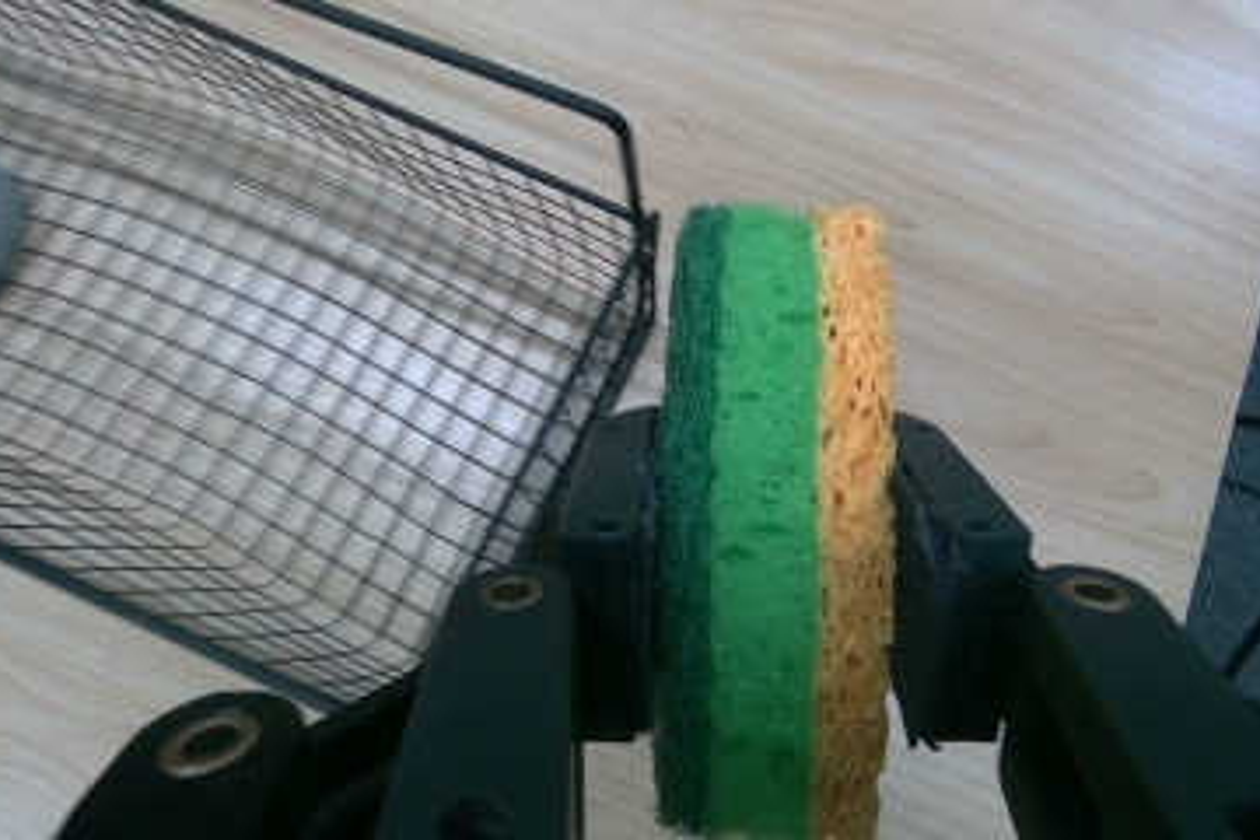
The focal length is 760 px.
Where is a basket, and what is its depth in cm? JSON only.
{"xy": [295, 351], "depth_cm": 27.0}
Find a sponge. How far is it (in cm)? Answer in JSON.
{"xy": [775, 414], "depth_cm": 8.4}
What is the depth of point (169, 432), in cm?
26.0
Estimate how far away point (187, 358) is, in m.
0.27
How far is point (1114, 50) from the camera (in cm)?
32.2
